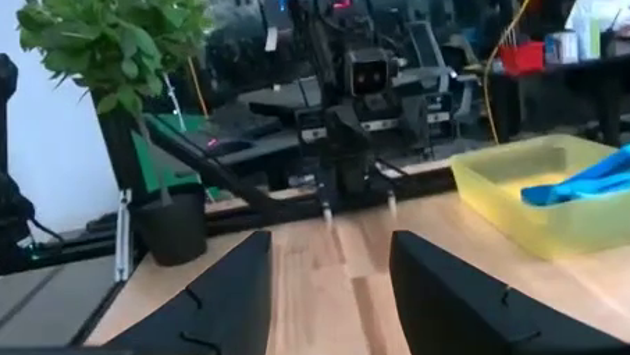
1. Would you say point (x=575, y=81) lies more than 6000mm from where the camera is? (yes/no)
no
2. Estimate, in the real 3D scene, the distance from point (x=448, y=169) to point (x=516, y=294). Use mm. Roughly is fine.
770mm
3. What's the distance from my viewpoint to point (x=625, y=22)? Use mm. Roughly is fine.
2471mm
